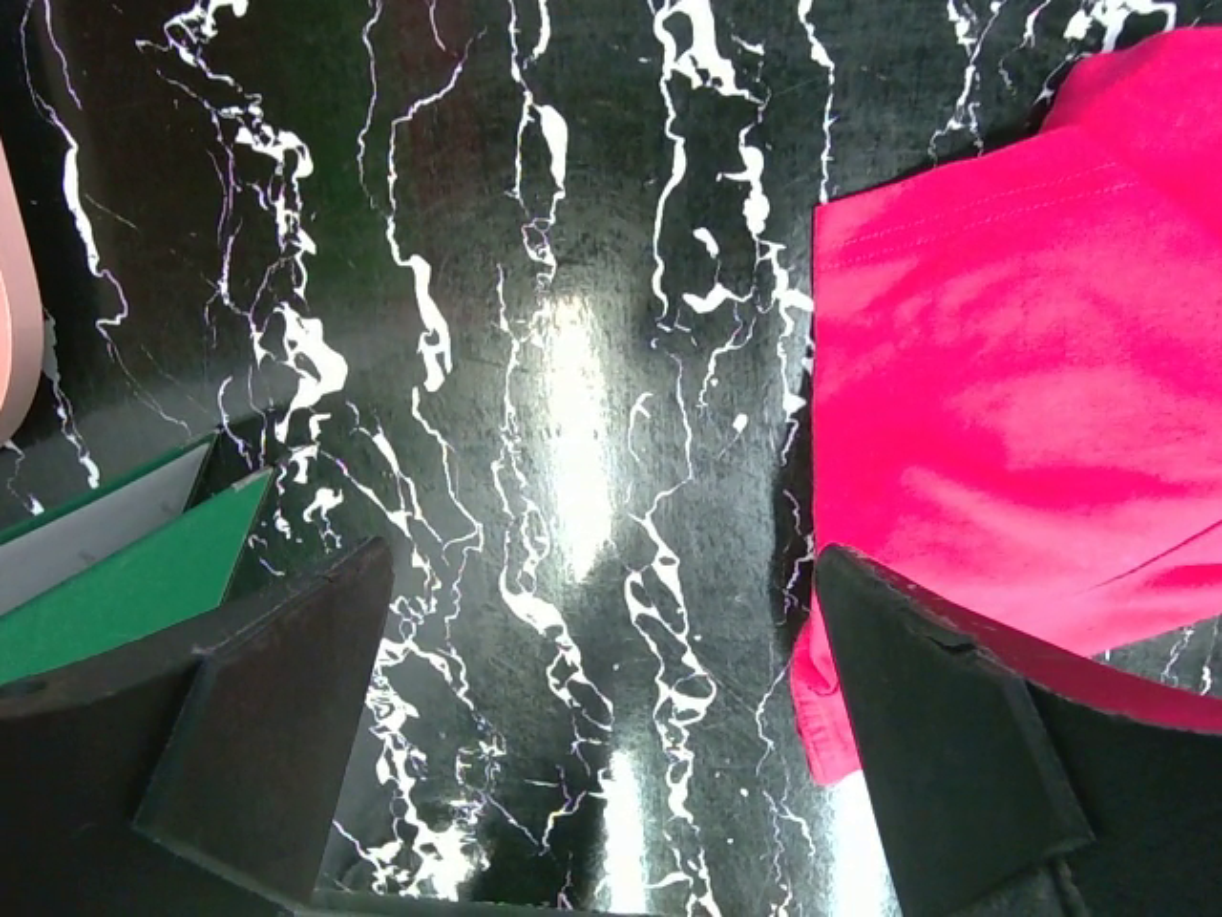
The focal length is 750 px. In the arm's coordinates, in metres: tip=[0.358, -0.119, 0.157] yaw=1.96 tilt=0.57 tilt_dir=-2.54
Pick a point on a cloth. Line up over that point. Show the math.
Cloth: pixel (1020, 297)
Going straight down, the gripper lands at: (659, 404)
Offset right in the picture ~ 0.114 m
Offset up in the picture ~ 0.046 m
Picture right, in the arm's axes = (cos(yaw), sin(yaw)) = (cos(1.96), sin(1.96)) = (-0.379, 0.925)
Picture up, in the arm's axes = (-sin(yaw), cos(yaw)) = (-0.925, -0.379)
Move = offset right * picture right + offset up * picture up = 0.114 * (-0.379, 0.925) + 0.046 * (-0.925, -0.379) = (-0.086, 0.088) m
New position = tip + move = (0.358, -0.119) + (-0.086, 0.088) = (0.272, -0.031) m
Distance to move = sqrt((-0.086)**2 + 0.088**2) = 0.123 m
Lined up already (within 0.02 m)? 0.123 >= 0.02, so no
